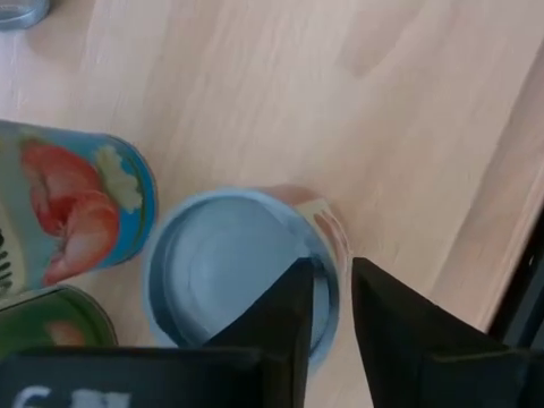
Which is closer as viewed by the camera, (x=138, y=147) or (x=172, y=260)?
(x=172, y=260)

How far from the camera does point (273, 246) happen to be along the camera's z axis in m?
0.12

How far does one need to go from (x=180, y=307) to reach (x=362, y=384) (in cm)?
9.5

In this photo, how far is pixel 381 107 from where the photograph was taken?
154 mm

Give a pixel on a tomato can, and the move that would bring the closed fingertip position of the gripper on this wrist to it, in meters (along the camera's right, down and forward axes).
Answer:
(43, 215), offset (-0.090, -0.016, 0.013)

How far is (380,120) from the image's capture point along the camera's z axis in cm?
15.4

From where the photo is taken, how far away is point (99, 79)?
19.2 centimetres

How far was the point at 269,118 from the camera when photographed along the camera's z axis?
168 millimetres

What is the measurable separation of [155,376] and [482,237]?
0.641 feet

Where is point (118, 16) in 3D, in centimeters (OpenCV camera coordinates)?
(-7.5, -9.2, 18.5)

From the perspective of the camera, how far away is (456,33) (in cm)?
14.3

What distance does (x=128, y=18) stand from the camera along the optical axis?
0.18 metres

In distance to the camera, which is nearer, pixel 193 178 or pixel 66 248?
pixel 66 248

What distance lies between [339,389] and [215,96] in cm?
14.9

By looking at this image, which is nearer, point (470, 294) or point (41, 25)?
point (470, 294)

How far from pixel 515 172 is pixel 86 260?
205 mm

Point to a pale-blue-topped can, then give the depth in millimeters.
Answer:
[213,266], 130 millimeters

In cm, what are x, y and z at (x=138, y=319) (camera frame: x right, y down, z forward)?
(-7.0, 6.1, 19.7)

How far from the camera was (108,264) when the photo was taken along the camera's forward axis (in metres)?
0.17
